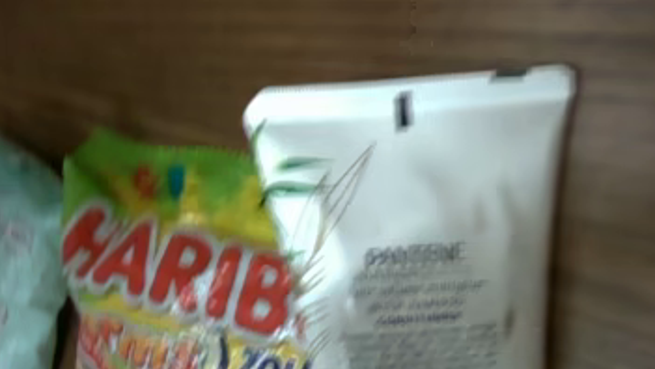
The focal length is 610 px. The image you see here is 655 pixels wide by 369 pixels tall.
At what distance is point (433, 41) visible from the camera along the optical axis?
0.164 m

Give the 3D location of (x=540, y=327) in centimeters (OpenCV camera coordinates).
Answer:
(5.5, 3.7, 15.1)

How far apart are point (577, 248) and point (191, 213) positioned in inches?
4.52

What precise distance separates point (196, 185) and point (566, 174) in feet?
0.372

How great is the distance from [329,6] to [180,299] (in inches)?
3.82

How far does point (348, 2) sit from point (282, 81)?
3.2cm

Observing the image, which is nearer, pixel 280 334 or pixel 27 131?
pixel 280 334

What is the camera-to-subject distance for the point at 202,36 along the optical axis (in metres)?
0.207

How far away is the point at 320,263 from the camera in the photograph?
5.30 inches

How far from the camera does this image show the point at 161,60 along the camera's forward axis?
0.219 m

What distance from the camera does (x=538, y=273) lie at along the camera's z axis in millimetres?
147

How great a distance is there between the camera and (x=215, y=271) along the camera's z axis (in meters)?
0.182

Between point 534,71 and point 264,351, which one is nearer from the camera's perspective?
point 534,71

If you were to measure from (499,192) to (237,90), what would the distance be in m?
0.098

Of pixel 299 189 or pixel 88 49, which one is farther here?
pixel 88 49

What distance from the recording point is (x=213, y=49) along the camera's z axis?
0.205 metres

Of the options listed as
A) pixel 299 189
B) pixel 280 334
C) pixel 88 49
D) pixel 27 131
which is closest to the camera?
pixel 299 189

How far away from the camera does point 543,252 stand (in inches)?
5.81

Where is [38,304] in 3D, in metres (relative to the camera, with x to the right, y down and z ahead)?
(-0.112, 0.047, 0.241)

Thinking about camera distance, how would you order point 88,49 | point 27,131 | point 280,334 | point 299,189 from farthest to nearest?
point 27,131, point 88,49, point 280,334, point 299,189

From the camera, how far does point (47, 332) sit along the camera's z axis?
0.824ft

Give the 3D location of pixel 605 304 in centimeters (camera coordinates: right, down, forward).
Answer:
(7.1, 3.1, 14.8)

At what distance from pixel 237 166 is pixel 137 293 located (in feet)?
0.164
